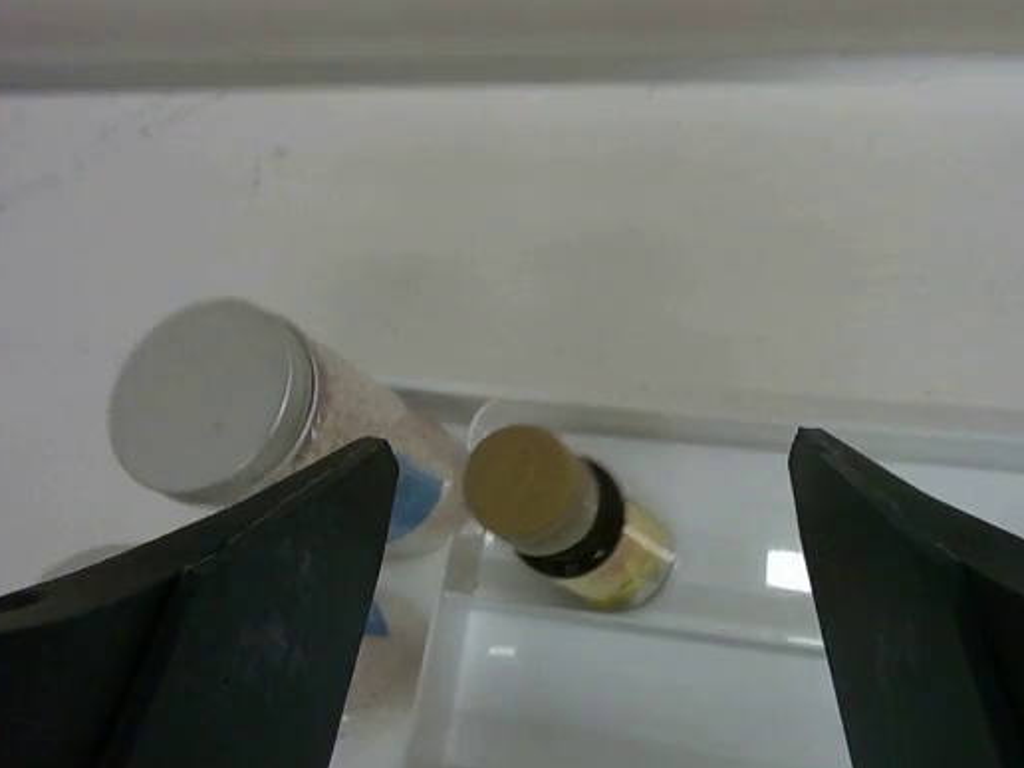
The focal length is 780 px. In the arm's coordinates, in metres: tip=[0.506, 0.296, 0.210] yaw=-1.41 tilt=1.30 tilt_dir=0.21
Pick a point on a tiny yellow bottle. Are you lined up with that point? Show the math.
Tiny yellow bottle: at (568, 522)
Spot straight below the gripper: (688, 580)
Offset right in the image ≈ -0.015 m
Offset up in the image ≈ -0.004 m
Image right, in the arm's axes = (cos(yaw), sin(yaw)) = (cos(-1.41), sin(-1.41)) = (0.160, -0.987)
Image up, in the arm's axes = (-sin(yaw), cos(yaw)) = (0.987, 0.160)
Move = offset right · image right + offset up · image up = -0.015 · (0.160, -0.987) + (-0.004) · (0.987, 0.160) = (-0.006, 0.014) m
Goal = tip + move = (0.506, 0.296) + (-0.006, 0.014) = (0.500, 0.310) m
Distance to move = √((-0.006)² + 0.014²) = 0.015 m
Lined up (within 0.02 m)? 0.015 < 0.02, so yes
